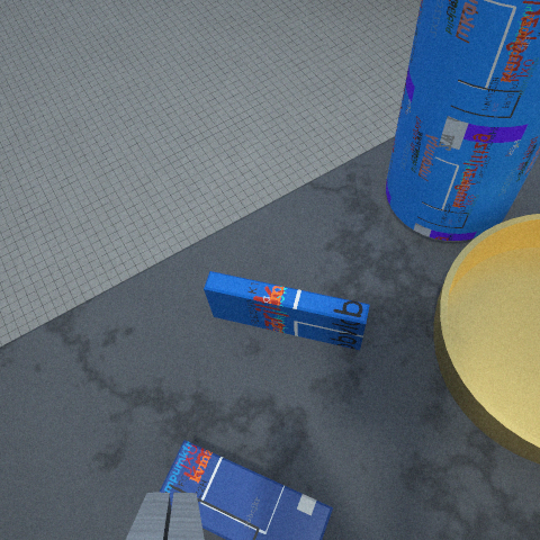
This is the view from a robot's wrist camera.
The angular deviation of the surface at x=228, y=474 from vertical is 90 degrees.
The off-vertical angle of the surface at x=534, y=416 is 90 degrees.
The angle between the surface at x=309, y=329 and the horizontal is 90 degrees.
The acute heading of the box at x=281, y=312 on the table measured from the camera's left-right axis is 15 degrees.
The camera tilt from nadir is 29 degrees.
